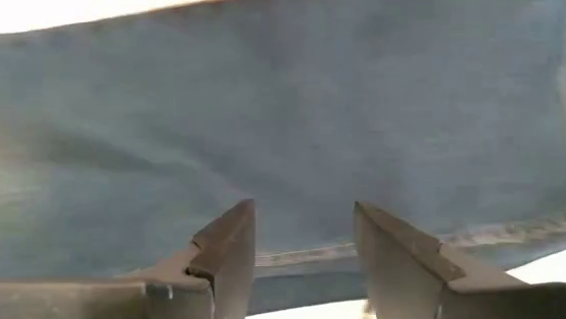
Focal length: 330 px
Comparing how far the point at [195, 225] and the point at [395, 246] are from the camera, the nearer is the point at [395, 246].
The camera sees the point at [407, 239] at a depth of 8 cm.
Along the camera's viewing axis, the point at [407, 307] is 7 cm out.
